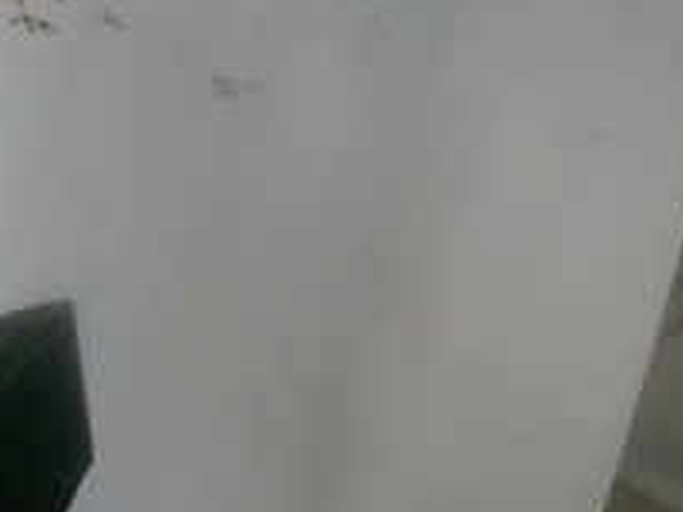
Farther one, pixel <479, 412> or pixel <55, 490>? pixel <479, 412>
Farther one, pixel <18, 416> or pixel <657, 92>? pixel <657, 92>
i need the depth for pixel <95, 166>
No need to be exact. around 25 cm
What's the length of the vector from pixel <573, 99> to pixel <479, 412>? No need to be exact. around 11 cm
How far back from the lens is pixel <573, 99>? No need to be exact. around 25 cm
